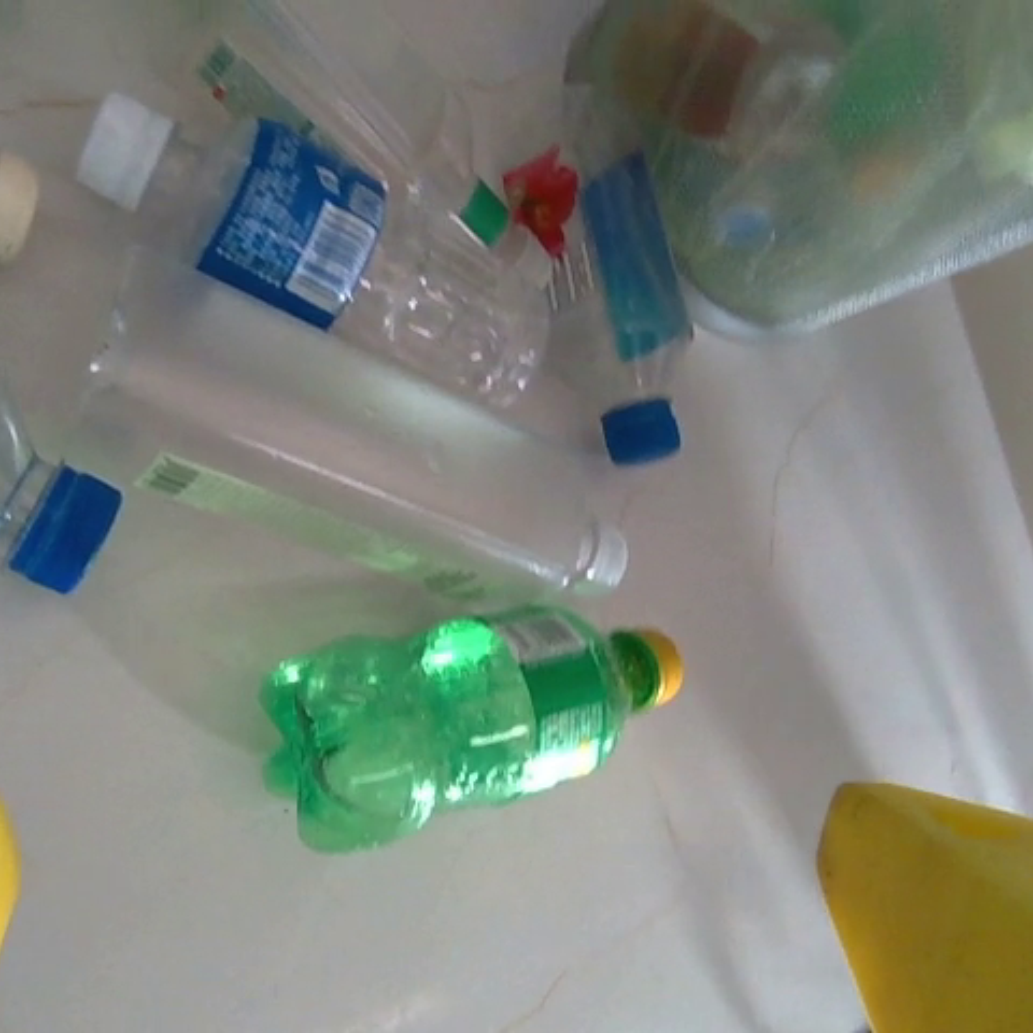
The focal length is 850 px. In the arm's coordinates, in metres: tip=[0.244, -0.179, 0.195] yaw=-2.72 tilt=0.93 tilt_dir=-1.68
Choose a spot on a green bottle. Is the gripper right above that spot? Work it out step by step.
Green bottle: pixel (455, 722)
Where the gripper would land: (61, 809)
Error right in the picture ≈ 0.095 m
Error up in the picture ≈ 0.023 m
Picture right, in the arm's axes = (cos(yaw), sin(yaw)) = (cos(-2.72), sin(-2.72)) = (-0.912, -0.409)
Picture up, in the arm's axes = (-sin(yaw), cos(yaw)) = (0.409, -0.912)
Move = error right × picture right + error up × picture up = 0.095 × (-0.912, -0.409) + 0.023 × (0.409, -0.912) = (-0.077, -0.060) m
New position = tip + move = (0.244, -0.179) + (-0.077, -0.060) = (0.167, -0.239) m
Distance to move = √((-0.077)² + (-0.060)²) = 0.098 m
Lined up (within 0.02 m)? 0.098 ≥ 0.02, so no
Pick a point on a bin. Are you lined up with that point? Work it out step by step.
Bin: pixel (831, 153)
Where the gripper would land: (61, 809)
Error right in the picture ≈ 0.247 m
Error up in the picture ≈ 0.249 m
Picture right, in the arm's axes = (cos(yaw), sin(yaw)) = (cos(-2.72), sin(-2.72)) = (-0.912, -0.409)
Picture up, in the arm's axes = (-sin(yaw), cos(yaw)) = (0.409, -0.912)
Move = error right × picture right + error up × picture up = 0.247 × (-0.912, -0.409) + 0.249 × (0.409, -0.912) = (-0.123, -0.328) m
New position = tip + move = (0.244, -0.179) + (-0.123, -0.328) = (0.121, -0.507) m
Distance to move = √((-0.123)² + (-0.328)²) = 0.350 m
Lined up (within 0.02 m)? 0.350 ≥ 0.02, so no
